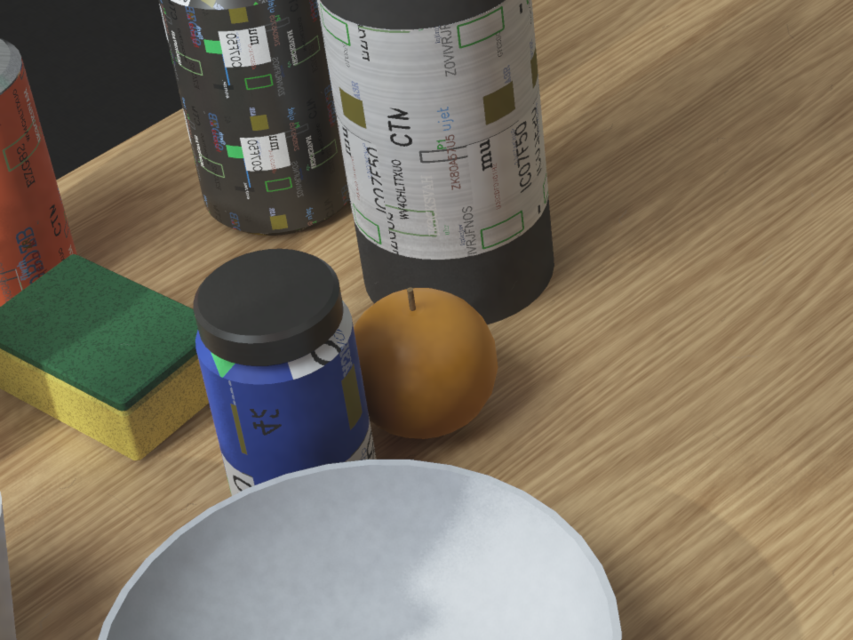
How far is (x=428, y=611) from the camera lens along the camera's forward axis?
2.427ft

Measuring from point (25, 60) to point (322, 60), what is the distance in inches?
57.43

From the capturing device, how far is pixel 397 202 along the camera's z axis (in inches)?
32.91

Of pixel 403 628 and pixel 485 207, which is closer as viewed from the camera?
pixel 403 628

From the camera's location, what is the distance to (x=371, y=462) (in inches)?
29.40

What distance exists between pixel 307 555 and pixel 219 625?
0.043 meters

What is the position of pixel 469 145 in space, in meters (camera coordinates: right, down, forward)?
(0.018, -0.072, 0.814)

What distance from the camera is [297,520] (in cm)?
74.9

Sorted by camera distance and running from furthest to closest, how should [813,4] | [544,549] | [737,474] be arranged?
[813,4]
[737,474]
[544,549]

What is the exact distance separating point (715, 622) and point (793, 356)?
0.501 feet

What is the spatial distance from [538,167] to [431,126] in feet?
0.217

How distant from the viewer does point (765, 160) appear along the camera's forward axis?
0.947 meters

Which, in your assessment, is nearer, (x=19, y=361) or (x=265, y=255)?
(x=265, y=255)

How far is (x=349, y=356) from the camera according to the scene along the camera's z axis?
2.464ft

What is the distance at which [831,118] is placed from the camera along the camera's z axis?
96.7 cm

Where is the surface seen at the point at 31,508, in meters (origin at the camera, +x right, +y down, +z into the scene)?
(-0.163, 0.078, 0.817)

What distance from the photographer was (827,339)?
844 mm

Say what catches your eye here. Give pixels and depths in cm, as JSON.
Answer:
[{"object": "jar", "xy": [280, 366], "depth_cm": 73.4}]
